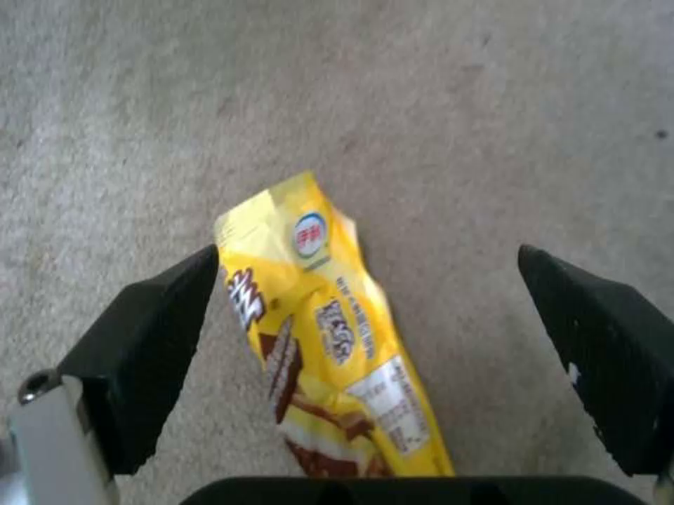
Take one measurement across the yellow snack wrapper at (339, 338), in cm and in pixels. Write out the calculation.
True size ≈ 6.7 cm
Edge pixels: (264, 370), (391, 317)
Size in pixels = √((391 − 264)² + (370 − 317)²) = 138 px
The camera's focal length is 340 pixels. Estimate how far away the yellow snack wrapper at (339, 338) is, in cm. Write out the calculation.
Distance from the camera = focal length × true size / size in pixels = 340 × 6.7 / 138 = 16.5 cm
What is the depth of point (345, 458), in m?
0.156
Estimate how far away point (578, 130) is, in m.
0.204
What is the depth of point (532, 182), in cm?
20.0
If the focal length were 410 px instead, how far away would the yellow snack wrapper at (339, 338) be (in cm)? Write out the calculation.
Distance from the camera = focal length × true size / size in pixels = 410 × 6.7 / 138 = 19.9 cm
